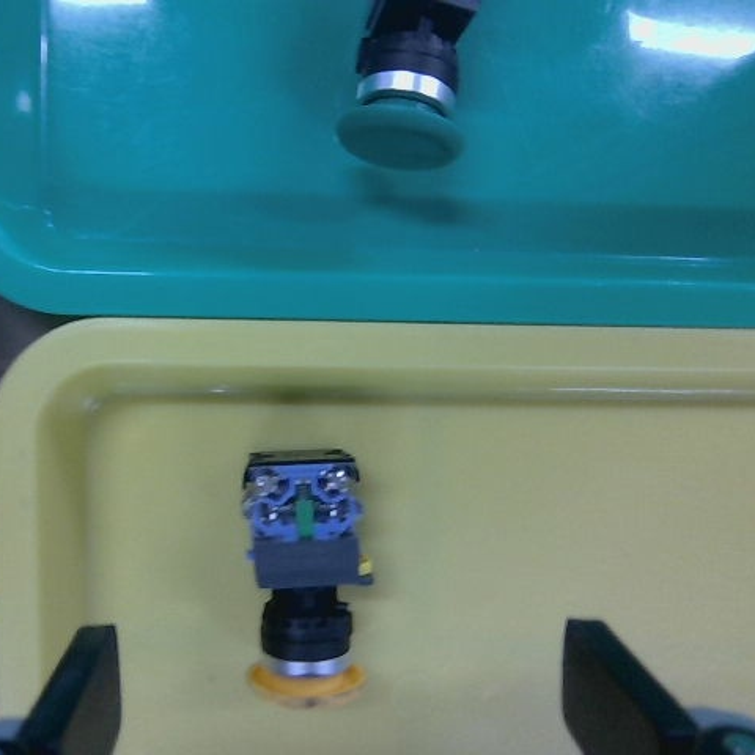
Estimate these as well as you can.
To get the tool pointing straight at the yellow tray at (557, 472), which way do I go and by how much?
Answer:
right by 0.083 meters, then up by 0.017 meters
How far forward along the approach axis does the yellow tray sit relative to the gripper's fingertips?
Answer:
about 0.095 meters
